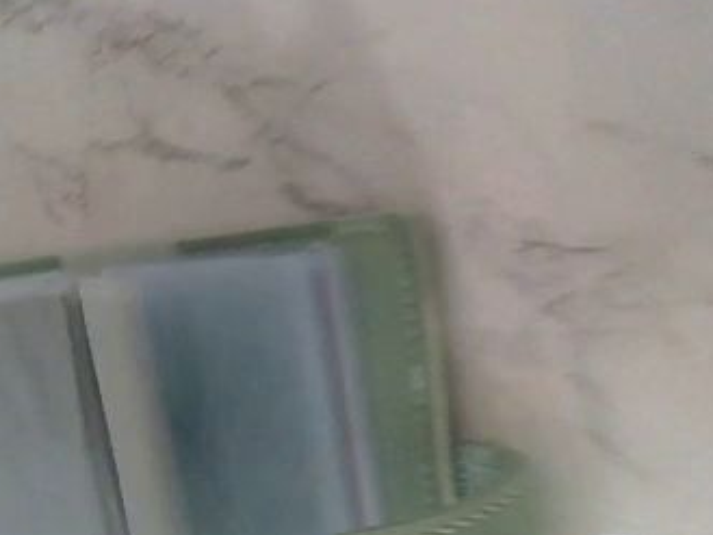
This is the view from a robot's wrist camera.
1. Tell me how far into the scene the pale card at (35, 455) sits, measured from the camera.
20.2 cm.
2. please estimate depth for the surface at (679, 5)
11.9 cm.
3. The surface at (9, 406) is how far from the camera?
20.5 cm.
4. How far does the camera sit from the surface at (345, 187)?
15.5 cm.
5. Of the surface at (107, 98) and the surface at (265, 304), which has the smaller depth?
The surface at (265, 304).
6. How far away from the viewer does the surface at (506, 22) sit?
13.4 cm.
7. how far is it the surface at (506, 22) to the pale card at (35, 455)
14.7 cm.
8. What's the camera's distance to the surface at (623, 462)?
13.2 cm.
